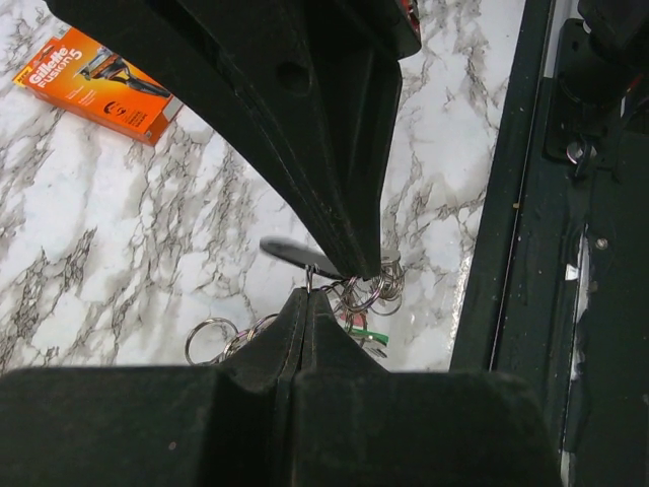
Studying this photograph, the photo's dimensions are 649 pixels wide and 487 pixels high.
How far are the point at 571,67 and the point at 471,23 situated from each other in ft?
0.440

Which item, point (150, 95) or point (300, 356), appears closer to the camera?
point (300, 356)

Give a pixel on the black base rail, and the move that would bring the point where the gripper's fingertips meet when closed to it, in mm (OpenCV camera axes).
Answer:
(527, 203), offset (210, -64, 252)

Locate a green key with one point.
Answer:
[374,335]

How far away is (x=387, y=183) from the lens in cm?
41.4

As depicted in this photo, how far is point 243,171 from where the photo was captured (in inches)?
16.77

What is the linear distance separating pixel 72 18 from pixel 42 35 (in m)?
0.576

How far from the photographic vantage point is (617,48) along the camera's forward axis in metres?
0.341

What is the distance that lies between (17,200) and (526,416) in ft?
1.757

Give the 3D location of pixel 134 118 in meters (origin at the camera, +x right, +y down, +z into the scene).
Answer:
(-0.210, -0.142, 0.429)

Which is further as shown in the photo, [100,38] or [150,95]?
[150,95]

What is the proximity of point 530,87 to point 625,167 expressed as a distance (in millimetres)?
133

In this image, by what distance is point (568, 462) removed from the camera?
31.6 cm

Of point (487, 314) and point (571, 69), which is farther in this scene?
point (571, 69)

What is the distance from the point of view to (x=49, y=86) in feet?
1.481

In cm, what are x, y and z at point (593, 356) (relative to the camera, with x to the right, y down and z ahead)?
(23.3, 9.4, 34.3)

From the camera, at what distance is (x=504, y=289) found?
373 millimetres

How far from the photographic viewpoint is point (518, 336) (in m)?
0.357

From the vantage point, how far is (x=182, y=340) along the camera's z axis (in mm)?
367
